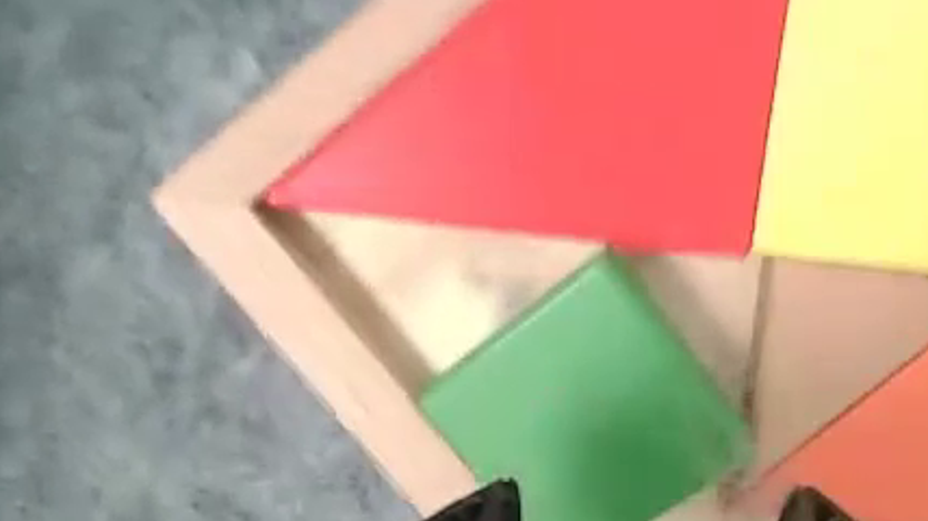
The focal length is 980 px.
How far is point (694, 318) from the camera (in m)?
0.149
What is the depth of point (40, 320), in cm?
15.1
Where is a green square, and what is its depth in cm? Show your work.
Location: (586, 402)
Edge pixels: (514, 324), (658, 514)
Apparent size = √((658 - 514)² + (514 - 324)²) = 238 px
Real size ≈ 3.6 cm
Depth = focal length · real size / apparent size = 980 · 3.6 / 238 = 14.8 cm
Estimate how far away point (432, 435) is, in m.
0.145
